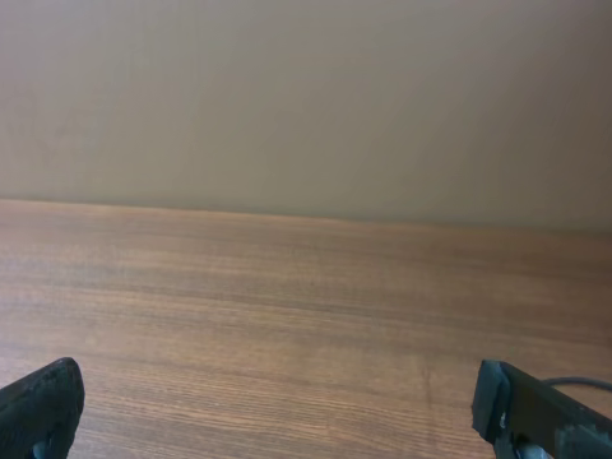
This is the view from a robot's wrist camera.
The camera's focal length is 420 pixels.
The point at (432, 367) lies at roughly 36.0 centimeters from the camera.
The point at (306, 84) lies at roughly 56.4 centimeters from the camera.
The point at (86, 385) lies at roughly 32.4 centimeters from the camera.
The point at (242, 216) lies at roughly 63.8 centimeters from the camera.
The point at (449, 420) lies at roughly 31.1 centimeters from the camera.
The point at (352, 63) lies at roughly 54.7 centimeters from the camera.
